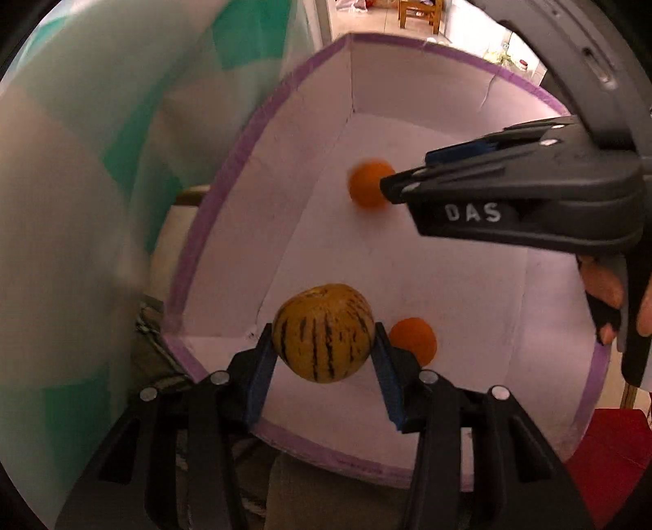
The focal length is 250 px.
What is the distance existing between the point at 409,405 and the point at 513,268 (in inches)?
8.69

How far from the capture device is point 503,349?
7.32 inches

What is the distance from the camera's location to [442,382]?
7.2 centimetres

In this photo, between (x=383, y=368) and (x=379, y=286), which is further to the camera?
(x=379, y=286)

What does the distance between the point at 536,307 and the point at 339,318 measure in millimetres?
211

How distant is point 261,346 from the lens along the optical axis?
0.096 meters

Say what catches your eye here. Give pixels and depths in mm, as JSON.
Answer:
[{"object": "striped yellow fruit", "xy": [324, 332], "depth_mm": 92}]

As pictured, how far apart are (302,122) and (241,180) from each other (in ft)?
0.289

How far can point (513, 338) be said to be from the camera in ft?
0.613

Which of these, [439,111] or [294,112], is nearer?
[294,112]

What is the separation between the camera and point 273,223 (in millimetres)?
189

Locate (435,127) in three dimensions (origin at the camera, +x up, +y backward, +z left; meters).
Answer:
(0.172, -0.252, -0.136)

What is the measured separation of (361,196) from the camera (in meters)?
0.218

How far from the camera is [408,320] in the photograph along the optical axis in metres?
0.194

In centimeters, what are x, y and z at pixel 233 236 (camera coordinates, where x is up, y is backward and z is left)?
(1.9, -14.3, 5.5)

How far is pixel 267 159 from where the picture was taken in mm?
155

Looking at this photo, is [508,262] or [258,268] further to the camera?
[508,262]

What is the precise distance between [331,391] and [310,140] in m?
0.204
